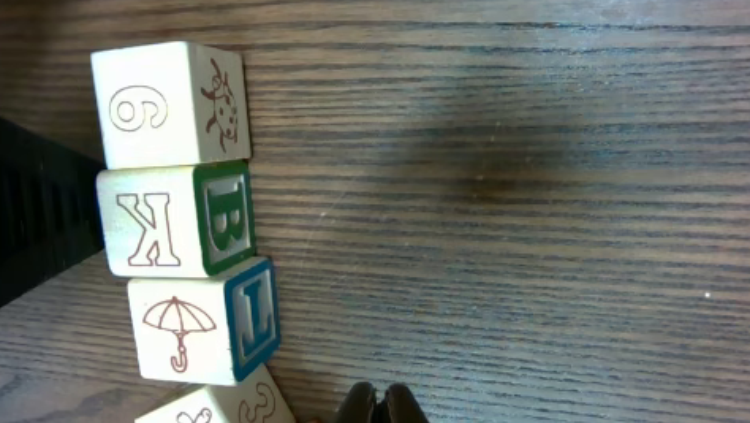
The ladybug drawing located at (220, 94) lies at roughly 13.9 centimeters from the camera.
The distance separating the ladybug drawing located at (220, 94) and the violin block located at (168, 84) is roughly 1.5 centimeters.
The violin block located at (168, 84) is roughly 3.8 centimeters across.
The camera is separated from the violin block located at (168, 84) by 12.7 centimeters.
